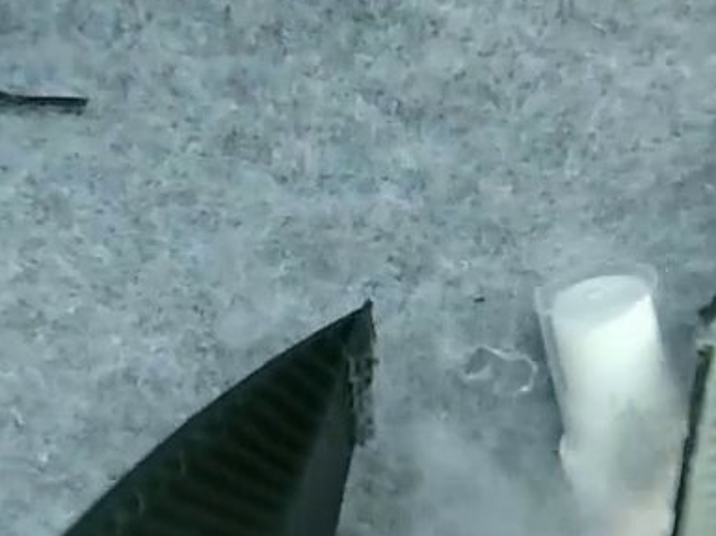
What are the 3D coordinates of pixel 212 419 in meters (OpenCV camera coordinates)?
(-0.018, 0.019, 0.109)

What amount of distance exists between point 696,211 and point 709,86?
1.8 centimetres

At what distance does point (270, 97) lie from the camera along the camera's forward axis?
0.390 feet

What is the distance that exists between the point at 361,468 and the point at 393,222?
0.143 ft

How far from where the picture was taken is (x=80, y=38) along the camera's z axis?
119 millimetres

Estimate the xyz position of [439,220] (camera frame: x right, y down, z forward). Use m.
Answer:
(0.012, -0.007, 0.123)

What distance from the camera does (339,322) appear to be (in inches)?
5.07

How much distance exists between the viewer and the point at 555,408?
0.133m

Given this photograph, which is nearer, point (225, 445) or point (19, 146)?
point (225, 445)

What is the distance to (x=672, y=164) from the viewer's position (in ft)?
0.382

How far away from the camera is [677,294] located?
124mm

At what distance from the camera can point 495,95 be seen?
0.115 meters

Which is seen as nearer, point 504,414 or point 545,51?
point 545,51

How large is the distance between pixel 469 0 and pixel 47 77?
2.41 inches

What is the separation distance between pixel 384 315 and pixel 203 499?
0.043m

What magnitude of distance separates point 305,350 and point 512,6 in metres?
0.057

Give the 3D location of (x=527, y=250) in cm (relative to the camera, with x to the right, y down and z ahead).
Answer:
(2.5, -0.3, 12.3)

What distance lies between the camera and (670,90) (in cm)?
11.3

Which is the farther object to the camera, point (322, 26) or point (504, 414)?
point (504, 414)

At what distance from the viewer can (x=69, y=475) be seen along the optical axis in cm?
14.8
